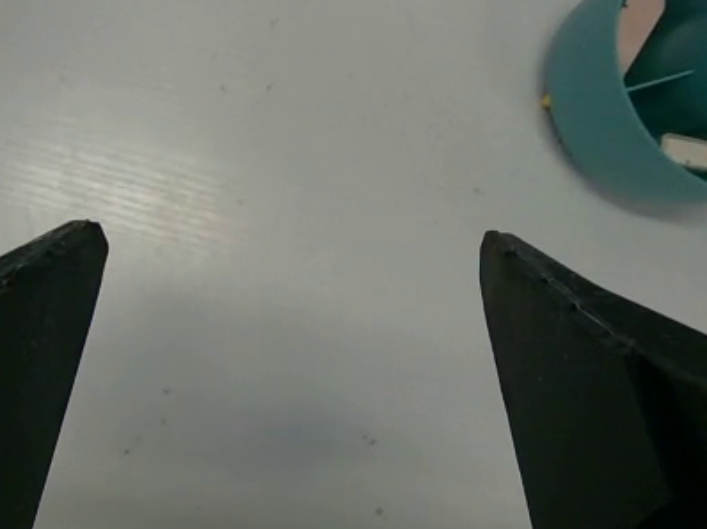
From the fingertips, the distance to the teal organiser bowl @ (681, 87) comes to 12.0 in.
